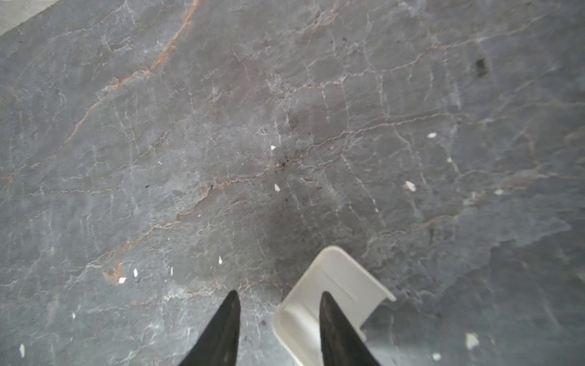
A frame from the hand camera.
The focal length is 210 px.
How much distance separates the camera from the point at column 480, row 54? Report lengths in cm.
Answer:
Depth: 10.4 cm.
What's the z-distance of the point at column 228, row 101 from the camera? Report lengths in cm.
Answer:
The point at column 228, row 101 sits about 14.5 cm away.
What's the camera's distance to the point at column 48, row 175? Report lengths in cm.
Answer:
Somewhere near 19.7 cm.
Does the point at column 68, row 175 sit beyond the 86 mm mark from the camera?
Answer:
Yes
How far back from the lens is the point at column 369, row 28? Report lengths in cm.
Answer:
Somewhere near 12.1 cm.
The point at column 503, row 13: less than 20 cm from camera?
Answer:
Yes
